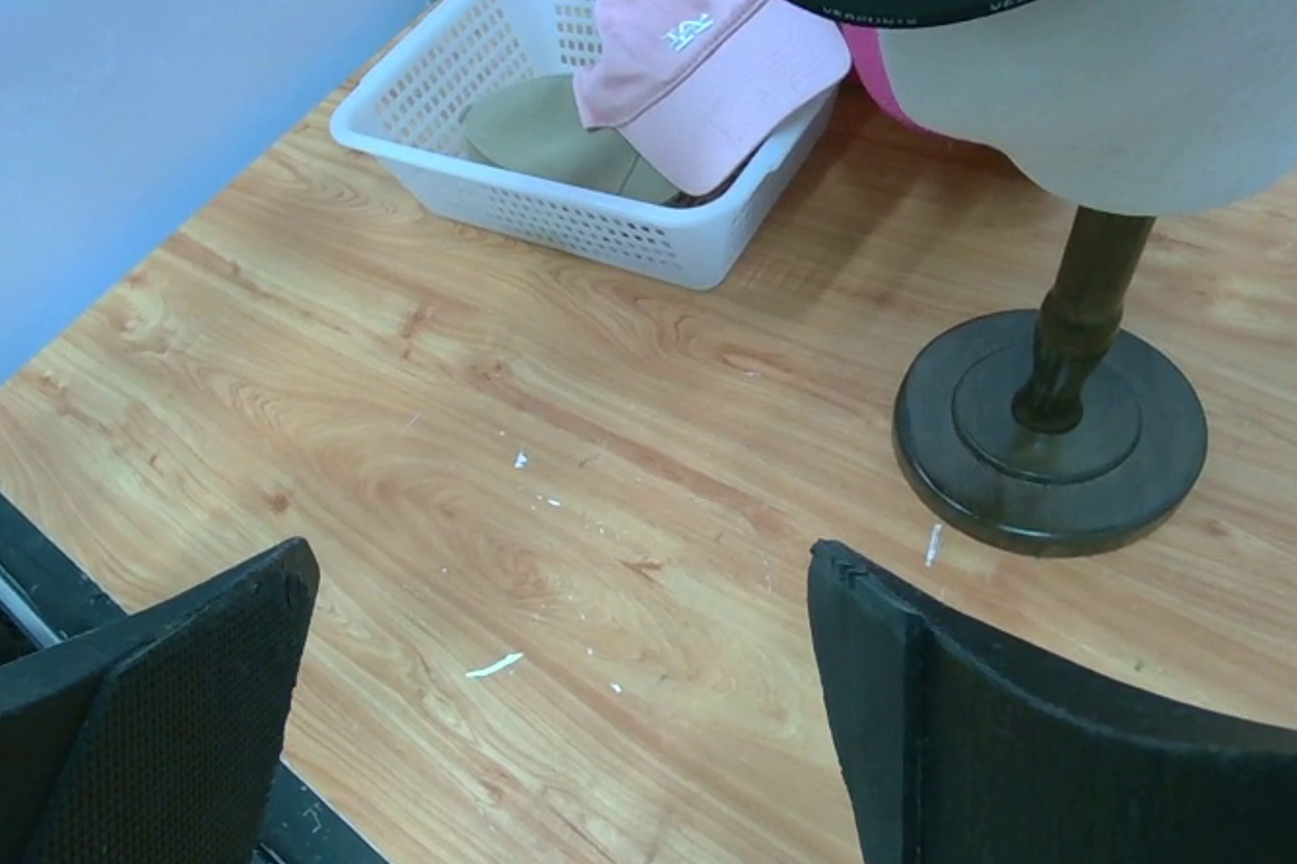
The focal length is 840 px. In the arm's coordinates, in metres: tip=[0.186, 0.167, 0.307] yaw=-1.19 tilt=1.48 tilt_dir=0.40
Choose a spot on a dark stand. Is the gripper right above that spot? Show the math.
Dark stand: pixel (1053, 430)
Spot straight below the gripper: (725, 852)
Error right in the image ≈ 0.193 m
Error up in the image ≈ 0.191 m
Image right, in the arm's axes = (cos(yaw), sin(yaw)) = (cos(-1.19), sin(-1.19)) = (0.372, -0.928)
Image up, in the arm's axes = (-sin(yaw), cos(yaw)) = (0.928, 0.372)
Move = error right × image right + error up × image up = 0.193 × (0.372, -0.928) + 0.191 × (0.928, 0.372) = (0.249, -0.108) m
Goal = tip + move = (0.186, 0.167) + (0.249, -0.108) = (0.435, 0.059) m
Length of the move = √(0.249² + (-0.108)²) = 0.271 m
Lined up (within 0.02 m)? 0.271 ≥ 0.02, so no
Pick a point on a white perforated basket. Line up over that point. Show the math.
White perforated basket: pixel (558, 193)
Spot straight below the gripper: (725, 852)
Error right in the image ≈ -0.064 m
Error up in the image ≈ 0.373 m
Image right, in the arm's axes = (cos(yaw), sin(yaw)) = (cos(-1.19), sin(-1.19)) = (0.372, -0.928)
Image up, in the arm's axes = (-sin(yaw), cos(yaw)) = (0.928, 0.372)
Move = error right × image right + error up × image up = -0.064 × (0.372, -0.928) + 0.373 × (0.928, 0.372) = (0.322, 0.198) m
Goal = tip + move = (0.186, 0.167) + (0.322, 0.198) = (0.508, 0.365) m
Length of the move = √(0.322² + 0.198²) = 0.378 m
Lined up before the move (within 0.02 m)? 0.378 ≥ 0.02, so no
